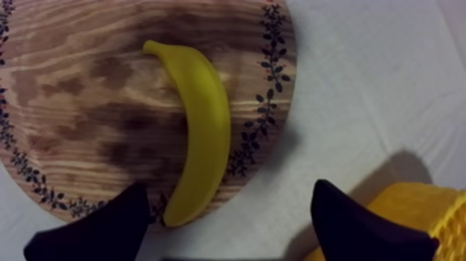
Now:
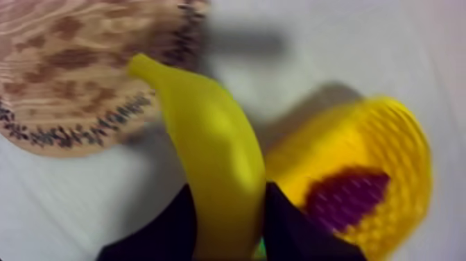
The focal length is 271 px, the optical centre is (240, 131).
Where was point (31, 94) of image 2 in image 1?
[67, 155]
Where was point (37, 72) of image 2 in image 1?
[74, 127]
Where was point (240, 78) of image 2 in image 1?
[322, 151]
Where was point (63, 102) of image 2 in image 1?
[112, 170]
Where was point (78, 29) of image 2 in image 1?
[129, 77]
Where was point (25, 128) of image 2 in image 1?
[61, 195]
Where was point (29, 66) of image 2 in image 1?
[62, 118]
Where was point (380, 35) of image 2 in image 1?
[445, 97]
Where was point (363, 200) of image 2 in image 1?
out of view
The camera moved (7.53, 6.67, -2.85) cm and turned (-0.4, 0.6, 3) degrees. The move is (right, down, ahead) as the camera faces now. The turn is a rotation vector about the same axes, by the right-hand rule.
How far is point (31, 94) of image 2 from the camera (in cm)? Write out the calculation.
Match in image 1: (67, 155)
Lens distortion: too large to triangulate
Depth ≈ 22.5 cm
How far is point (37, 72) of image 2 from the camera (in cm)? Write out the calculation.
Match in image 1: (74, 127)
Lens distortion: too large to triangulate
Depth ≈ 22.6 cm
